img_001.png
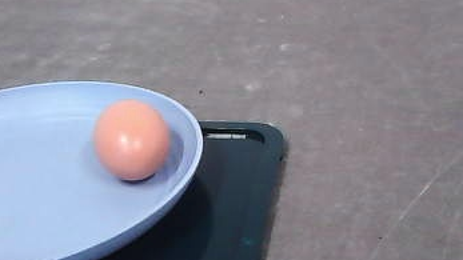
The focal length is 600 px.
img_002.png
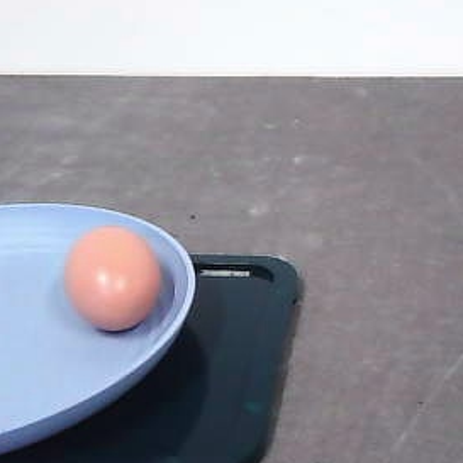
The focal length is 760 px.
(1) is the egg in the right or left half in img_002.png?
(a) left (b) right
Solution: (a)
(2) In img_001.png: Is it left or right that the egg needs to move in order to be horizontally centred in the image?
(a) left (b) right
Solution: (b)
